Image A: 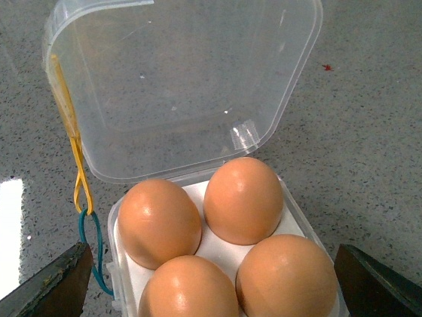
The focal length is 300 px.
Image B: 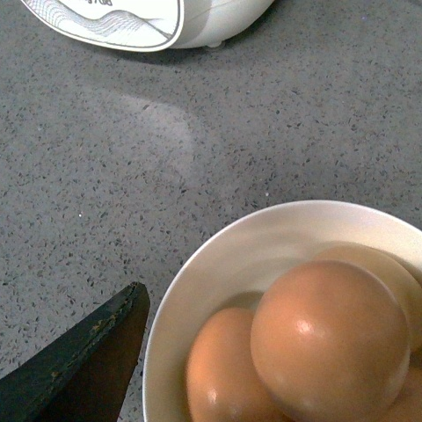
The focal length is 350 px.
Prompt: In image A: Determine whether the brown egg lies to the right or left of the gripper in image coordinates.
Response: Right

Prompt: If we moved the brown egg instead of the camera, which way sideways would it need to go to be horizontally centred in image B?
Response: Left

